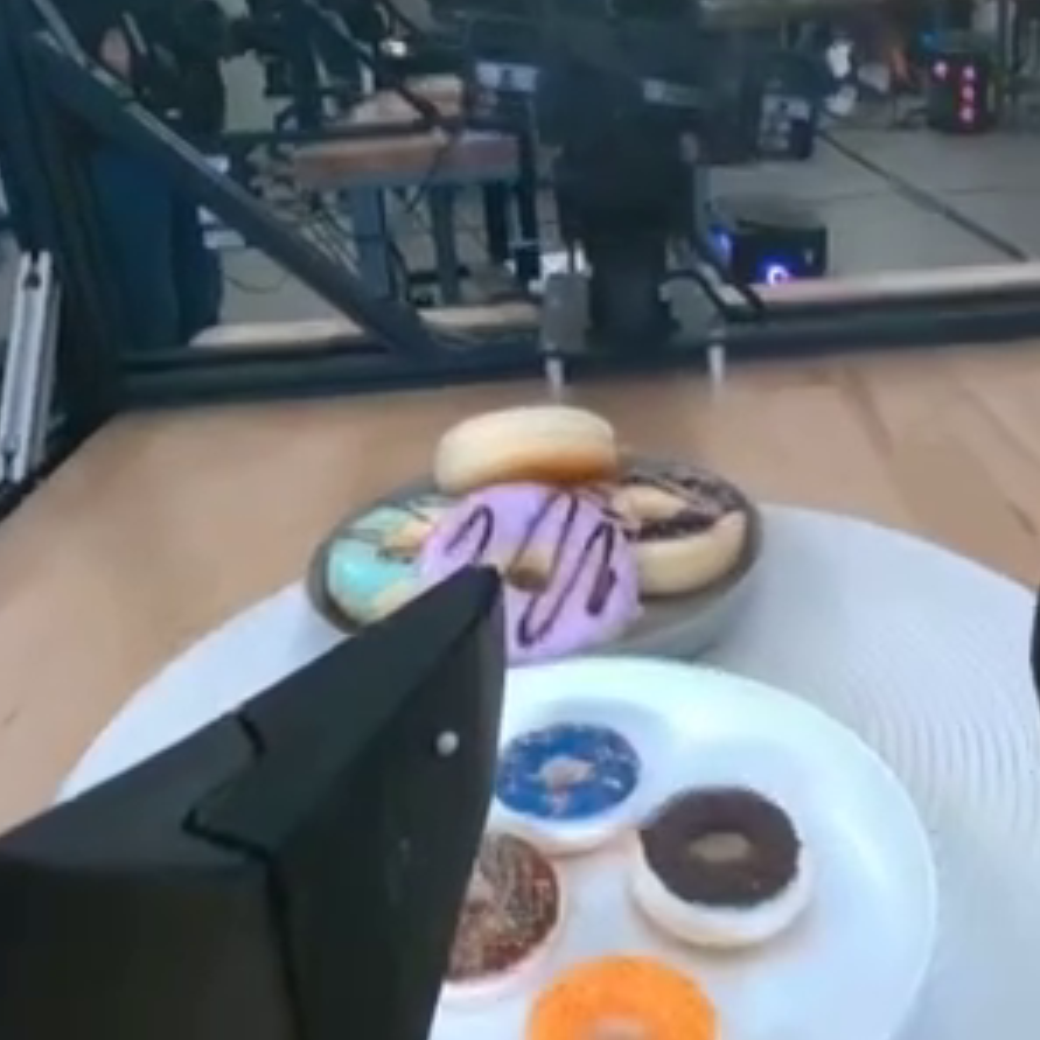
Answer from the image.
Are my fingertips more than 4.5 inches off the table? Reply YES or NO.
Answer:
YES.
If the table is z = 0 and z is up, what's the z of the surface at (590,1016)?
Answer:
1 inch.
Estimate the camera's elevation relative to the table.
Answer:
10 inches.
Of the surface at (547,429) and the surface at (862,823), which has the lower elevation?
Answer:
The surface at (862,823).
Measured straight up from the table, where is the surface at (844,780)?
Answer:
1 inch.
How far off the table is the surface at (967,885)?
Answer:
0 inches.
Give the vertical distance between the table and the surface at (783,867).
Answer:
1 inch.
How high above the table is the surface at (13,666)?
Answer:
0 inches.
